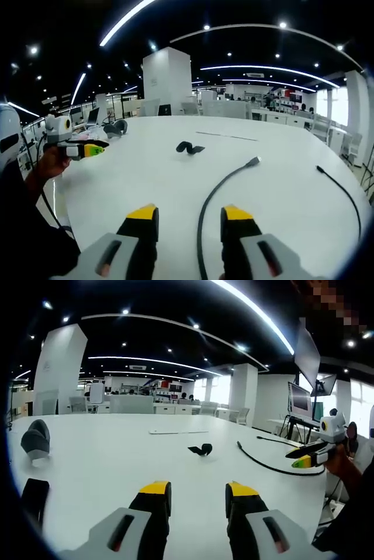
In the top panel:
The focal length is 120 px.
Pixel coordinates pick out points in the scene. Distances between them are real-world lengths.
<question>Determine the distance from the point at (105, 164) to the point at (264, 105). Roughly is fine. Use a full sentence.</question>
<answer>From the point at (105, 164) to the point at (264, 105) it is 6.4 metres.</answer>
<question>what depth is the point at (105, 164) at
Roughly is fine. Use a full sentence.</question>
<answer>In camera coordinates, the point at (105, 164) has a depth of 0.3 metres.</answer>
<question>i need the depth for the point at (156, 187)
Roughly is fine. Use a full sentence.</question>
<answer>The point at (156, 187) has a depth from the camera of 0.2 metres.</answer>
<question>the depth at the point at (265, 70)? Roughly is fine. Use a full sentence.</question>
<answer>From the lens, the point at (265, 70) is about 4.0 metres away.</answer>
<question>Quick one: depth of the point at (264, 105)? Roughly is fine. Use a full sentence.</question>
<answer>From where the picture was taken, the point at (264, 105) is about 4.9 metres away.</answer>
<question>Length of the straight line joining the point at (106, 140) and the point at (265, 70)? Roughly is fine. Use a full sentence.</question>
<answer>The 3D distance between the point at (106, 140) and the point at (265, 70) comes to 6.4 metres.</answer>
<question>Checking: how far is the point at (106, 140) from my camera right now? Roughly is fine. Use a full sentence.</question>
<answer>From the look of it, the point at (106, 140) is 0.6 metres from the camera.</answer>
